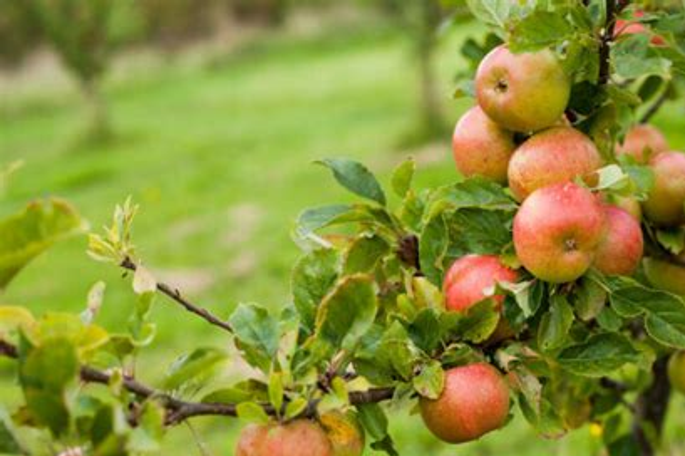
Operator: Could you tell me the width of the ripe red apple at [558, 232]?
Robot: 7.0 cm.
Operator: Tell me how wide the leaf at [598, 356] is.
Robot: 2.9 cm.
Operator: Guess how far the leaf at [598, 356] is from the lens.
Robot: 114.6 cm.
